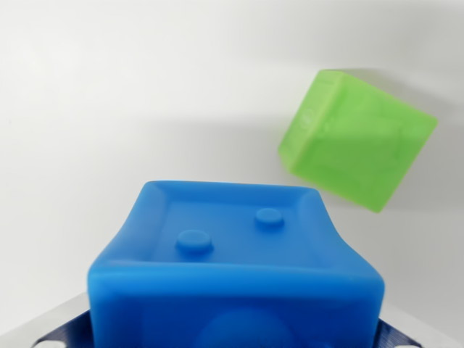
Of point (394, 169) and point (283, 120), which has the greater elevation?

point (394, 169)

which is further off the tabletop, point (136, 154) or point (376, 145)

point (376, 145)

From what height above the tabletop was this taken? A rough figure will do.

23 cm

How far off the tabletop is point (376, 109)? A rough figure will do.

5 cm

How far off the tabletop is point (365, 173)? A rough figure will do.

5 cm

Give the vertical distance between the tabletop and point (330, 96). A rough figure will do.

5 cm

